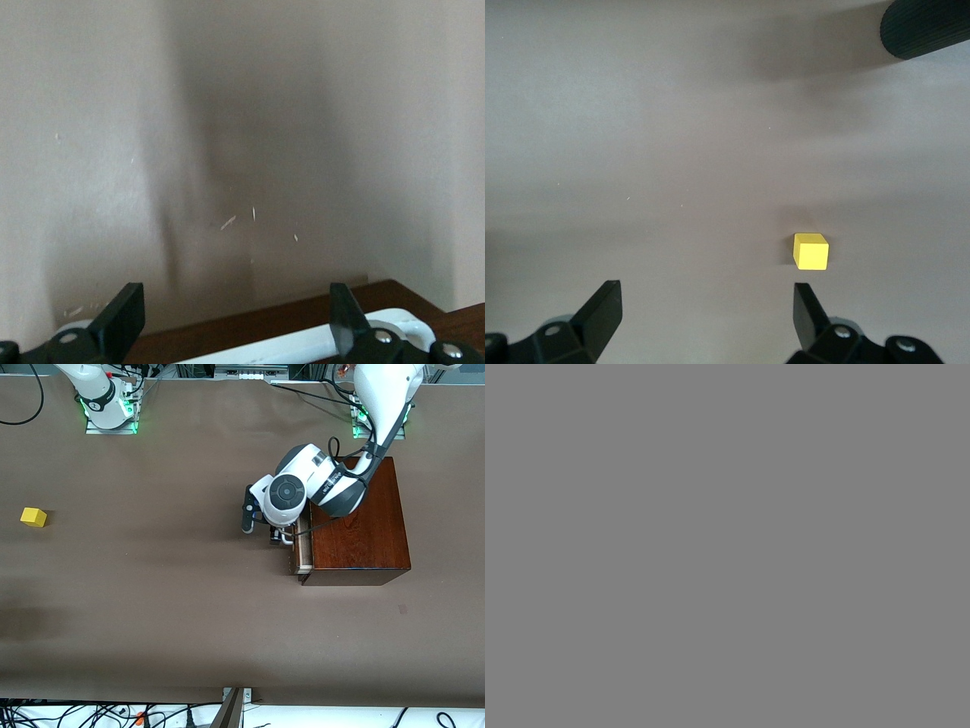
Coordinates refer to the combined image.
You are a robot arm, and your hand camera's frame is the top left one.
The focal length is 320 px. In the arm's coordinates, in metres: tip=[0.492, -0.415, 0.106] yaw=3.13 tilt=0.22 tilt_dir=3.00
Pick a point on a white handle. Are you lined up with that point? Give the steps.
White handle: pixel (302, 346)
Going straight down, the gripper lands at: (216, 229)
Error right in the image ≈ 0.040 m
Error up in the image ≈ -0.046 m
Image right, in the arm's axes = (cos(yaw), sin(yaw)) = (cos(3.13), sin(3.13)) = (-1.000, 0.012)
Image up, in the arm's axes = (-sin(yaw), cos(yaw)) = (-0.012, -1.000)
Move = error right × image right + error up × image up = 0.040 × (-1.000, 0.012) + (-0.046) × (-0.012, -1.000) = (-0.039, 0.046) m
New position = tip + move = (0.492, -0.415) + (-0.039, 0.046) = (0.453, -0.369) m
Length of the move = √((-0.039)² + 0.046²) = 0.060 m
Lined up (within 0.02 m)? 0.060 ≥ 0.02, so no
